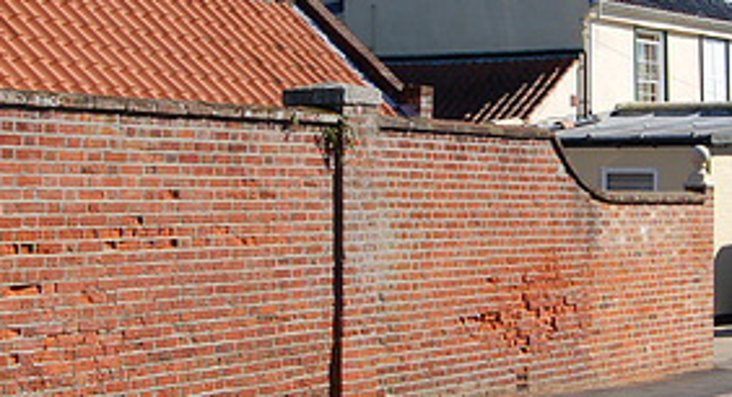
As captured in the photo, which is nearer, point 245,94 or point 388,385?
point 388,385

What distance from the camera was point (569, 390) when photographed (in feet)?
49.1

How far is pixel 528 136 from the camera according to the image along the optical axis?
14.5m

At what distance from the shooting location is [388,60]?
32.4 metres

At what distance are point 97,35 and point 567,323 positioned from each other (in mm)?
5745

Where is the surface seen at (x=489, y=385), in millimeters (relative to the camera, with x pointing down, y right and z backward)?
(1747, 1158, -14033)

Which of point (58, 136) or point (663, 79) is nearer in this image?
point (58, 136)

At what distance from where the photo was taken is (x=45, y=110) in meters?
10.1

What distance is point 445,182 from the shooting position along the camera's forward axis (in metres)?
13.5

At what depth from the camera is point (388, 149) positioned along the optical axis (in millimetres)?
12835

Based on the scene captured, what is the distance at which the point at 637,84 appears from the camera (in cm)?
3096

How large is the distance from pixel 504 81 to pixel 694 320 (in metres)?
13.0

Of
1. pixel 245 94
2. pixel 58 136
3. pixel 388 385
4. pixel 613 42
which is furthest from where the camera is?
pixel 613 42

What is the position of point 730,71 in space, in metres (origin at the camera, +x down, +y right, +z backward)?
(-2.94, 8.46, -34.17)

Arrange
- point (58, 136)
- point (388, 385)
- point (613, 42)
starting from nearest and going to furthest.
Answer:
point (58, 136)
point (388, 385)
point (613, 42)

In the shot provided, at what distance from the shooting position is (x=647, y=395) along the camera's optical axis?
14650 mm

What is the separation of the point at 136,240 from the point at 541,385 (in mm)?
5386

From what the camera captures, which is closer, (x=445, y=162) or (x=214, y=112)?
(x=214, y=112)

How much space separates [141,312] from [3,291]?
121 cm

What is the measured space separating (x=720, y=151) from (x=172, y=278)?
13.2 metres

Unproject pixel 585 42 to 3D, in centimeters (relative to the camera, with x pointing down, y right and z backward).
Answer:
(-311, 438, -2954)

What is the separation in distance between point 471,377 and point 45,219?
5.06 metres

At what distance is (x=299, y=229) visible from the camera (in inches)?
476
